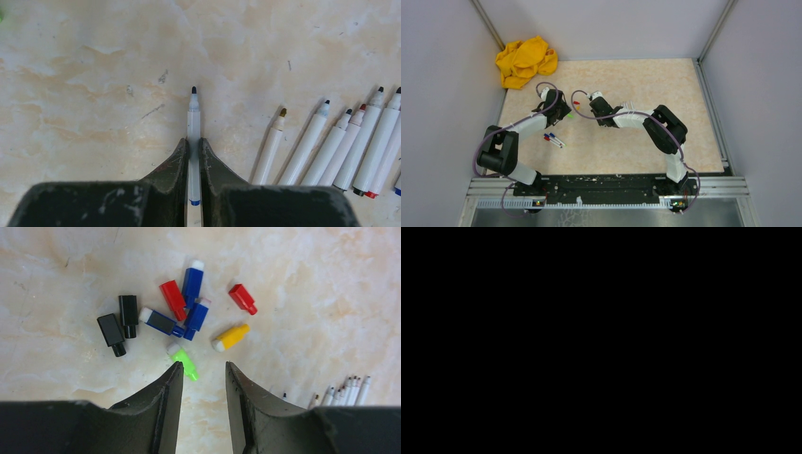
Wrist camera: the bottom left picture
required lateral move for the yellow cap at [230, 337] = Right.
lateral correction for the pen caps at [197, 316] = 0.6 cm to the left.
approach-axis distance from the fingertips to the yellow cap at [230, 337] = 4.9 cm.
